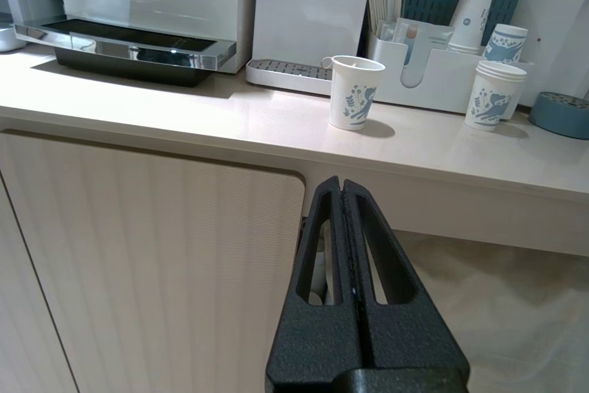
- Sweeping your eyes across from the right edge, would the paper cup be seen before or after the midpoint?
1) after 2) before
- 2
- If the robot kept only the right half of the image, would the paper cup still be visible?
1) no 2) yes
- 2
